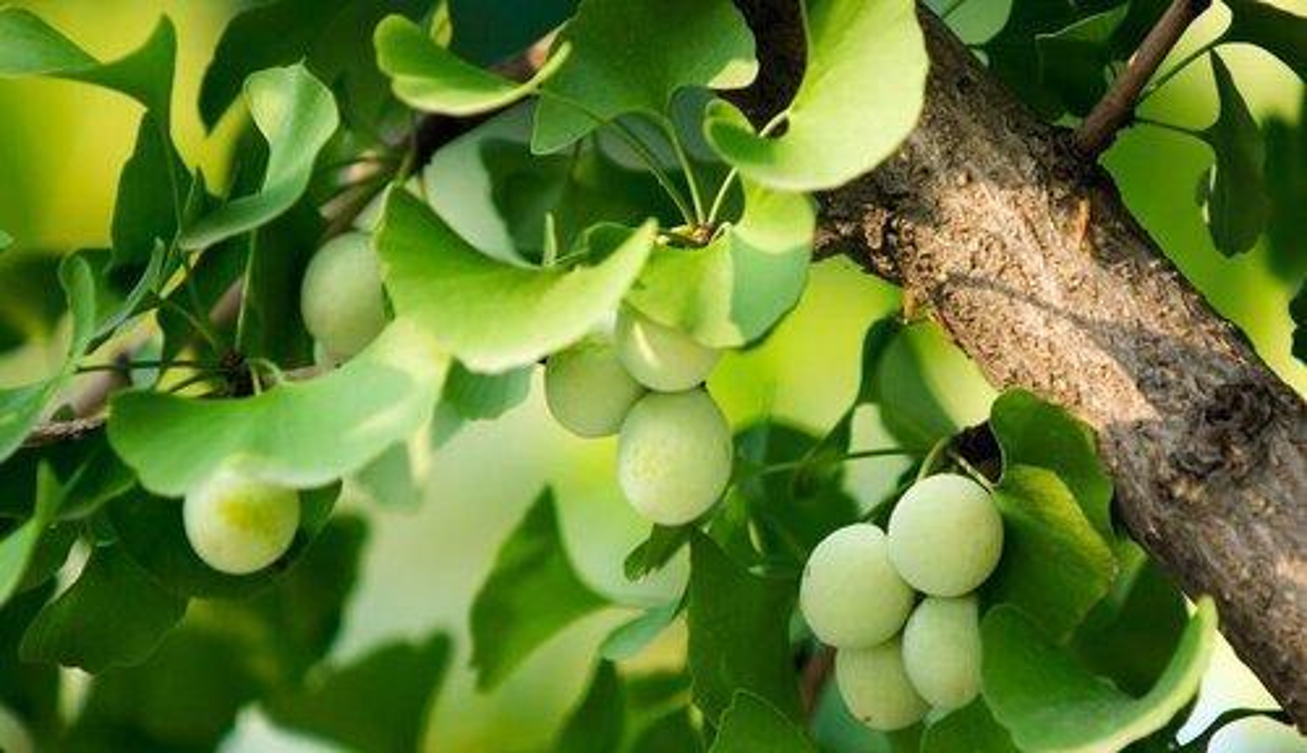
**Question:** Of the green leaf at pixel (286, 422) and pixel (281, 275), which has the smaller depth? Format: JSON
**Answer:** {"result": "green leaf at pixel (286, 422)"}

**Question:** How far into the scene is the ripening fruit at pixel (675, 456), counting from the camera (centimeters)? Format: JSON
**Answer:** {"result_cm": 71.6}

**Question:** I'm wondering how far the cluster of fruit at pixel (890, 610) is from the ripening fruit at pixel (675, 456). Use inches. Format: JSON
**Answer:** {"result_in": 2.3}

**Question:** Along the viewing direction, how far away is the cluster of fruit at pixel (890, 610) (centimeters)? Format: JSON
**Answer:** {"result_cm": 74.1}

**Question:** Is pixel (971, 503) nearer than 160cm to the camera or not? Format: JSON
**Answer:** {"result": true}

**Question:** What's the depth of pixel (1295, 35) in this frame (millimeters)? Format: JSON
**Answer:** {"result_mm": 794}

